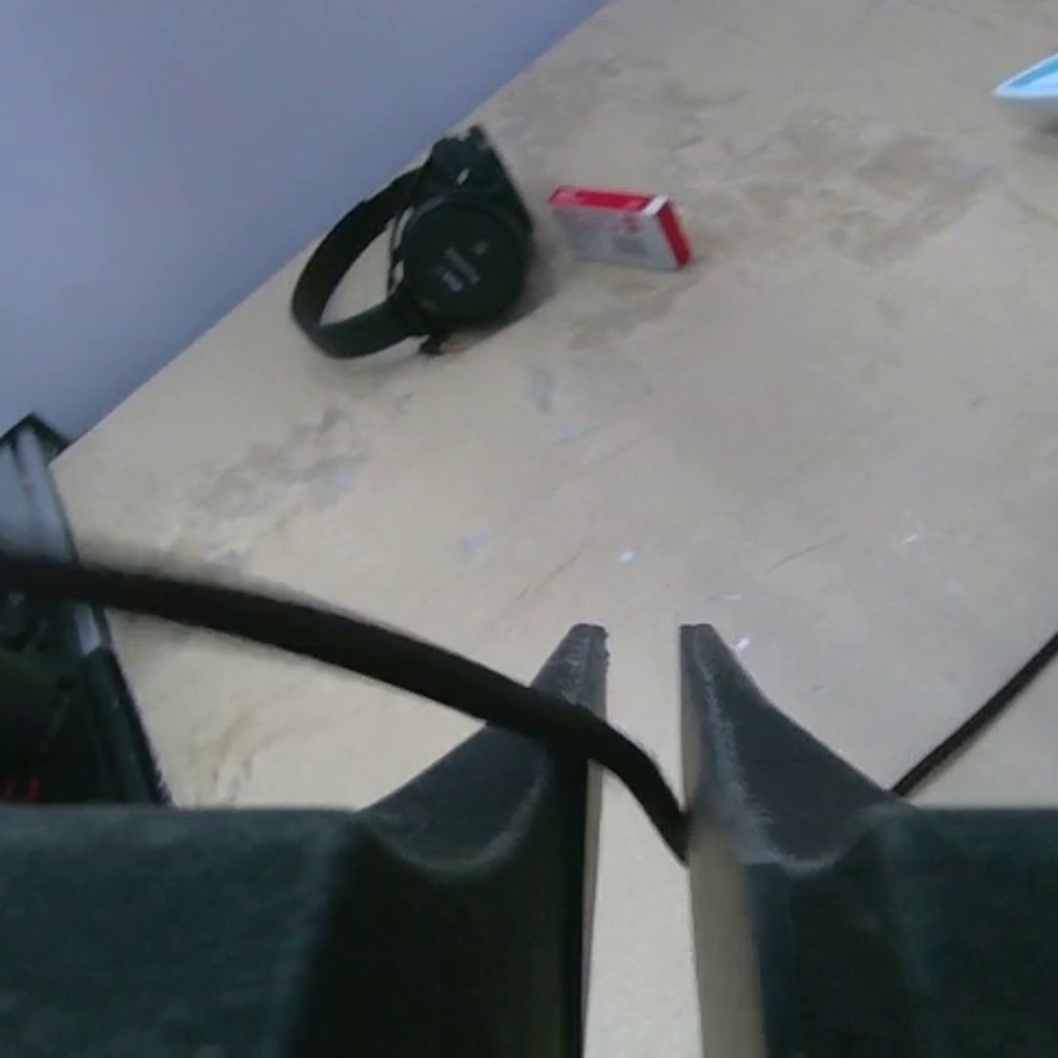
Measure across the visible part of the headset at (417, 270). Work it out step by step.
Actual size ≈ 14.4 cm
Edges: (320, 347), (517, 192)
Size in the image = √((517 − 320)² + (347 − 192)²) = 251 px
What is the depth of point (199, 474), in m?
0.570
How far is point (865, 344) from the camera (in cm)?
42.7
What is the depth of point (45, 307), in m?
0.644
